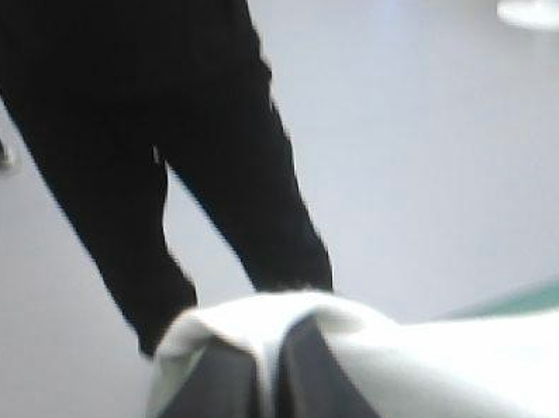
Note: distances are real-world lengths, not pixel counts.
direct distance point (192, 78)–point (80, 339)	105cm
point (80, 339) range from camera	170cm
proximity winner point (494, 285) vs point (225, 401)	point (225, 401)
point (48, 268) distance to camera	194cm
